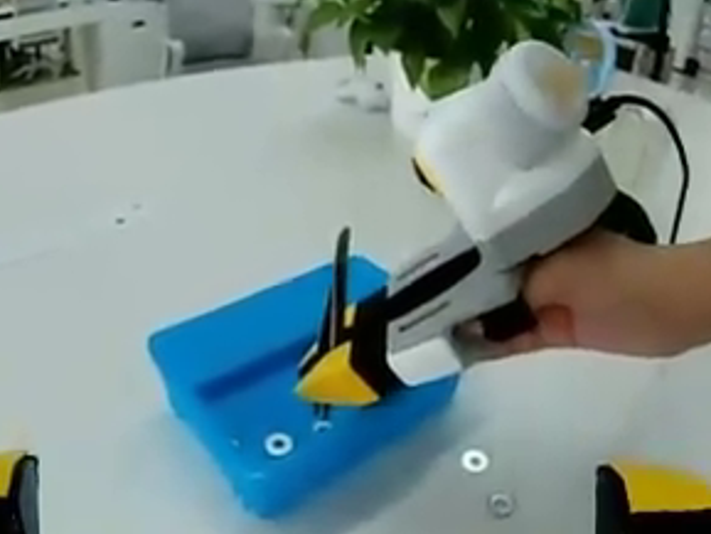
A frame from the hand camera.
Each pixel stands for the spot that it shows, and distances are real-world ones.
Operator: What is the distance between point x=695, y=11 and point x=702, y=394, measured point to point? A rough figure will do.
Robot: 602 centimetres.
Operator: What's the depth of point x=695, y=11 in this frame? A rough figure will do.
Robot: 432 centimetres.
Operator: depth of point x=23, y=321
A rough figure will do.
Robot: 36 centimetres.
